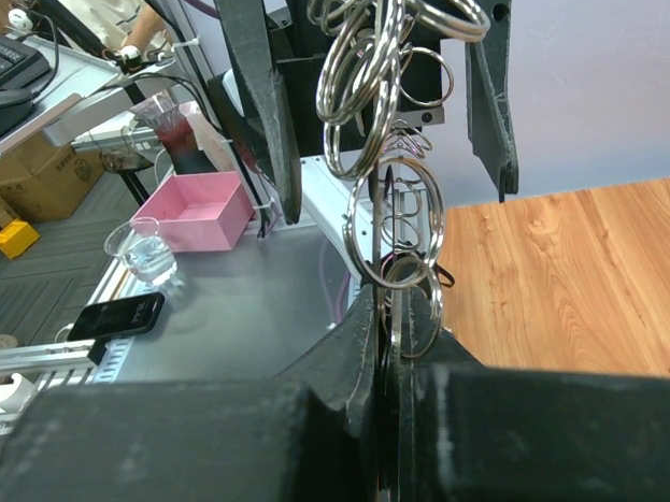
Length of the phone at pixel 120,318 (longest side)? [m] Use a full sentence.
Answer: The longest visible dimension of the phone at pixel 120,318 is 0.15 meters.
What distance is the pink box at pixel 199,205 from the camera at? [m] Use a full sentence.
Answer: From where the picture was taken, the pink box at pixel 199,205 is about 0.92 meters away.
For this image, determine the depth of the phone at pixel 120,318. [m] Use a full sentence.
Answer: In camera coordinates, the phone at pixel 120,318 has a depth of 0.72 meters.
